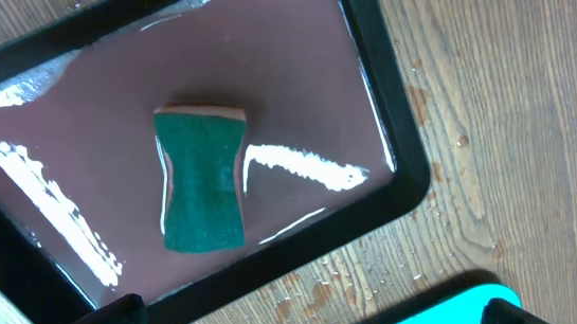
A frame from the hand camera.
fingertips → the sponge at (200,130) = 5.6 in
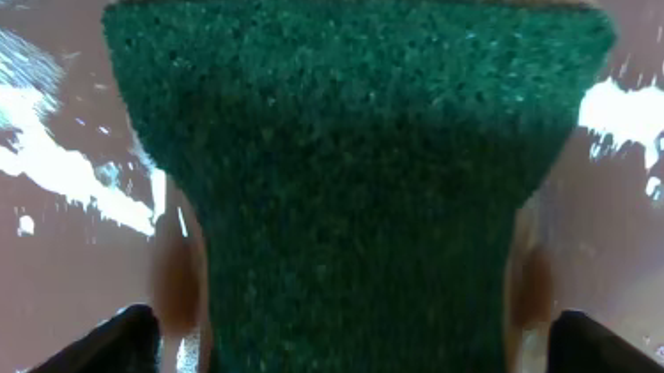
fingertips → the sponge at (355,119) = 1.7 in
